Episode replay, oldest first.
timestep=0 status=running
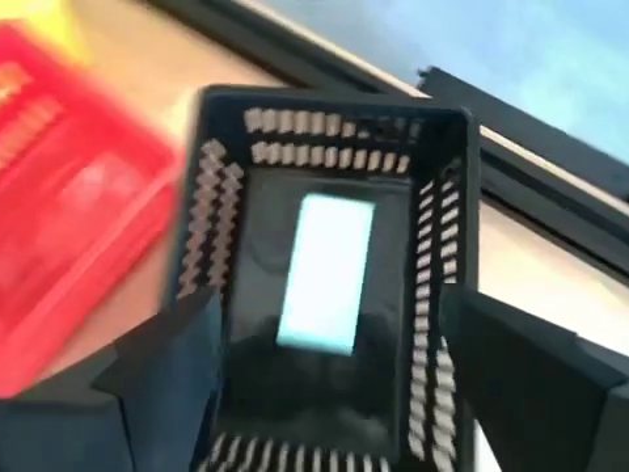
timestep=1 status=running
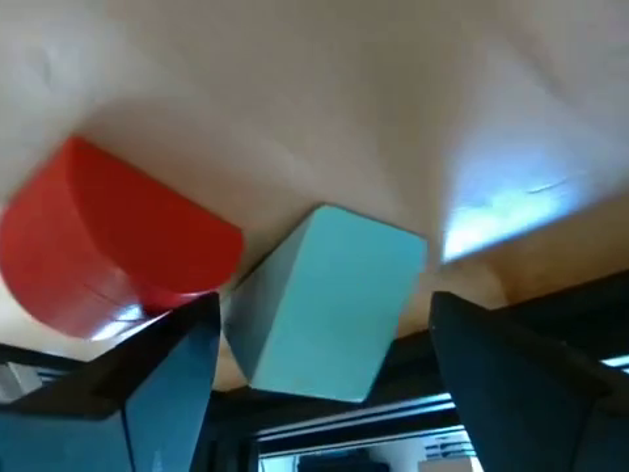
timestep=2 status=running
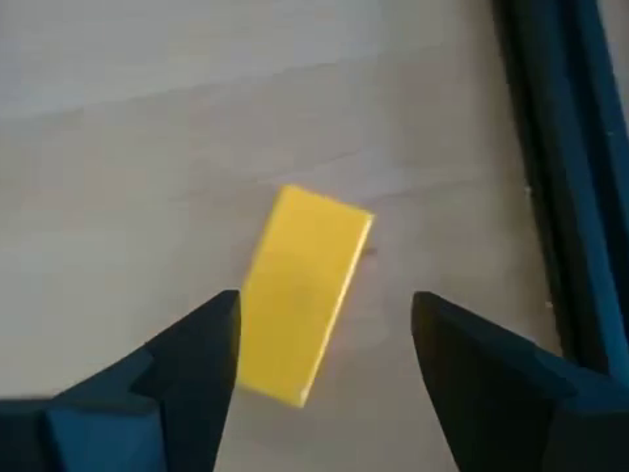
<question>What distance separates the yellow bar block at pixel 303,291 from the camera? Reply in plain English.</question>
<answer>The camera sees the yellow bar block at pixel 303,291 at a depth of 5.0 in.</answer>
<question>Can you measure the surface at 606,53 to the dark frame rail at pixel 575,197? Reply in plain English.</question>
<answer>The surface at 606,53 and the dark frame rail at pixel 575,197 are 1.9 in apart.</answer>
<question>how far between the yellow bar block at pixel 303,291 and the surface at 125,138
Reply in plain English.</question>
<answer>The segment joining the yellow bar block at pixel 303,291 and the surface at 125,138 has a length of 3.3 in.</answer>
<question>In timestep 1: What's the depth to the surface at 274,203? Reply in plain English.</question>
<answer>The camera sees the surface at 274,203 at a depth of 3.4 in.</answer>
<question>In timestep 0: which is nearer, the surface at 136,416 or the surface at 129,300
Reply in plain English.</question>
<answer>Between the surface at 136,416 and the surface at 129,300, the one closer to the camera is the surface at 136,416.</answer>
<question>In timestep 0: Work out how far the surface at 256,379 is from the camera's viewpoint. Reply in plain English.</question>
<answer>The range from the camera to the surface at 256,379 is 7.9 in.</answer>
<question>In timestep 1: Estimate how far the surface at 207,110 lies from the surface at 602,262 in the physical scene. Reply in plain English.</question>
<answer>The straight-line distance between the surface at 602,262 and the surface at 207,110 is 3.8 in.</answer>
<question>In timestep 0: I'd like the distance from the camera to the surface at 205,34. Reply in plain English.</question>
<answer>The surface at 205,34 has a depth from the camera of 10.0 in.</answer>
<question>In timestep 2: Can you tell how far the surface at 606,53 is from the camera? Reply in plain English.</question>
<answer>Seen from the camera, the surface at 606,53 lies at a depth of 5.3 in.</answer>
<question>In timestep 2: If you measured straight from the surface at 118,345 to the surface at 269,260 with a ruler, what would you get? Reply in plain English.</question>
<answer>A string stretched from the surface at 118,345 to the surface at 269,260 would measure 2.4 in.</answer>
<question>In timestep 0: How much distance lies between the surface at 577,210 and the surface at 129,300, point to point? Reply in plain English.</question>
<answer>The actual distance between the surface at 577,210 and the surface at 129,300 is close to 9.1 in.</answer>
